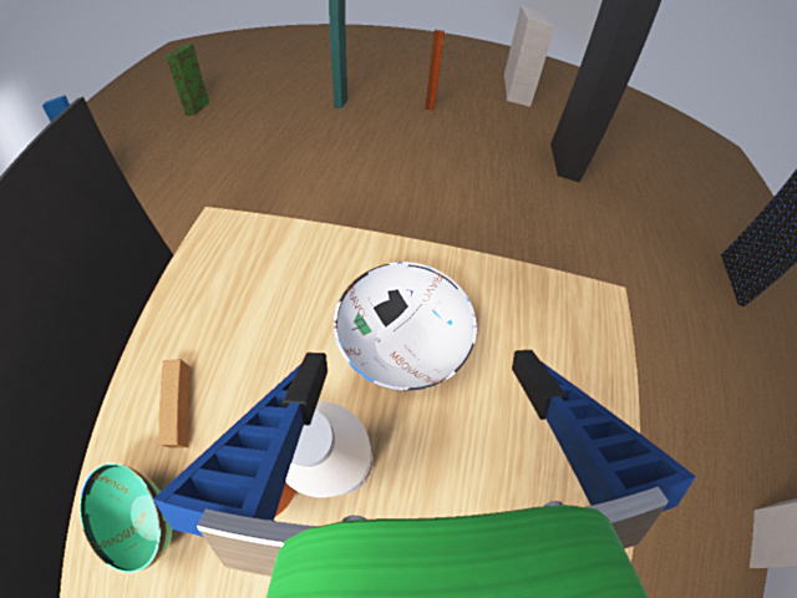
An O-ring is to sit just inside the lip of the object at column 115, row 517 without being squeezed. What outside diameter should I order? 10.9cm
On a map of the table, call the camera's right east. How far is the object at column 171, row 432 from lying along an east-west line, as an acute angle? 80 degrees
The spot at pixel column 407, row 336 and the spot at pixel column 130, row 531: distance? 40.2cm
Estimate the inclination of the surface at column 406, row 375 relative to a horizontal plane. 42 degrees
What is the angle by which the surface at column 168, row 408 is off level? 0 degrees
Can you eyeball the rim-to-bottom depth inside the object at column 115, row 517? 5.9cm
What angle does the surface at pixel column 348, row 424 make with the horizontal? 63 degrees
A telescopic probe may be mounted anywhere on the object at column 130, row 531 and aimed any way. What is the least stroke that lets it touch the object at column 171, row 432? 3.8cm
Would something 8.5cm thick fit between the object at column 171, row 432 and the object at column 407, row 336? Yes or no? yes
